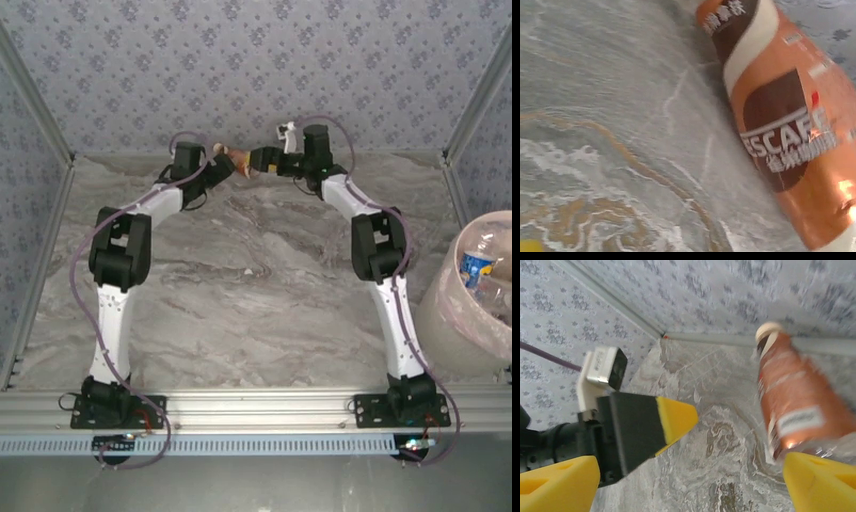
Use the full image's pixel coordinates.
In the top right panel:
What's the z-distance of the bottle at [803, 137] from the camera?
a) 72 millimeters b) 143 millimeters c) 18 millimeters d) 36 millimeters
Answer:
b
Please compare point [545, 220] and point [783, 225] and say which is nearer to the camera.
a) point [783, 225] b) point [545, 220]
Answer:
b
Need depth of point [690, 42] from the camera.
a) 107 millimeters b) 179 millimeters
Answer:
b
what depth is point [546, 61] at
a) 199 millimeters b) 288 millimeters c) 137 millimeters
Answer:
c
